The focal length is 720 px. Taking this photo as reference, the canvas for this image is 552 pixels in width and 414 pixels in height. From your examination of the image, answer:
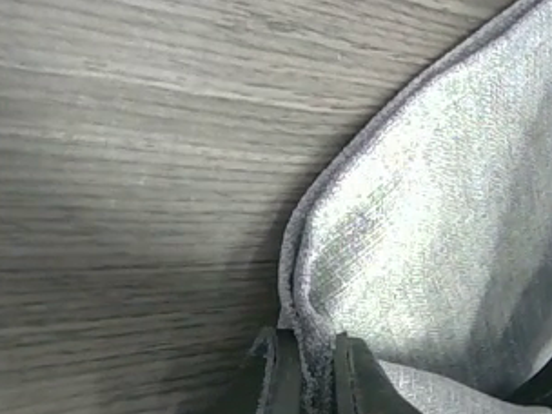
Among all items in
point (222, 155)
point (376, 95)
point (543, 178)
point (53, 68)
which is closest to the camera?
point (53, 68)

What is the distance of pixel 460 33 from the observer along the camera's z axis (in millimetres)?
165

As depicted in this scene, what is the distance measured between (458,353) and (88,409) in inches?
4.13

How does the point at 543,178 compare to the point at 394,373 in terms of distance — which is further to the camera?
the point at 543,178

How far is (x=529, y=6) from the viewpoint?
17.7 cm

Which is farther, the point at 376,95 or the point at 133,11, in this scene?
the point at 376,95

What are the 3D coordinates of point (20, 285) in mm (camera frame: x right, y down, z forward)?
(-41, 13, 118)

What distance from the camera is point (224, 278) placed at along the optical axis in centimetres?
14.3

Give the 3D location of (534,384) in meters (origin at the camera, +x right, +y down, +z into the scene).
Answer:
(0.072, 0.049, 0.191)

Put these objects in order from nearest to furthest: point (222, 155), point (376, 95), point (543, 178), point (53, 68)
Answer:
point (53, 68)
point (222, 155)
point (376, 95)
point (543, 178)

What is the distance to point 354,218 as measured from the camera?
0.156 metres

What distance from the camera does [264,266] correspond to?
0.149 m

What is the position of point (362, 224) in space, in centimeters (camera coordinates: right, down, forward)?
(1.9, 0.4, 15.8)

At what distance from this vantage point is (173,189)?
0.130 meters

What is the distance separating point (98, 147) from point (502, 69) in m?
0.104

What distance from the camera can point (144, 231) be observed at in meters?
0.129

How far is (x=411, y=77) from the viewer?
160 mm

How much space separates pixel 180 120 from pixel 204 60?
0.036ft

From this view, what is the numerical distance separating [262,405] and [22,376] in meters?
0.048

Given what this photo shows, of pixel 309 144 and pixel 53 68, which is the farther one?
pixel 309 144

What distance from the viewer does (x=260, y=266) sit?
0.486 ft

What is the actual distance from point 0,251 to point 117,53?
3.6 centimetres

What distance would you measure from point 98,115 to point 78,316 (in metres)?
0.035
